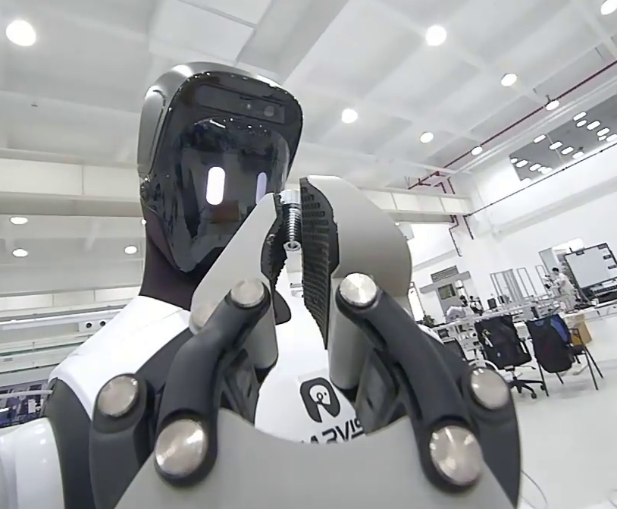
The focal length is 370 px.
Query: Please determine whether the spot at (169, 208) is closer to the camera than the spot at (445, 212).
Result: yes
Query: What's the depth of the spot at (575, 83) in this frame (cm)?
Result: 486 centimeters
Query: how far is it the spot at (169, 208) to the spot at (334, 87)
In cm, please.
Result: 405 centimeters
Query: What's the z-distance of the spot at (151, 229) from the camera (cm)?
Result: 39 centimeters
Query: Judging from the image, how far is the spot at (378, 180) from the spot at (597, 423) (cm)?
Result: 435 centimeters
Query: Answer this for the image: the spot at (378, 180) closer to the camera than the spot at (597, 423)?
Result: no
Query: Quick one: depth of the spot at (334, 87) (cm)?
Result: 395 centimeters
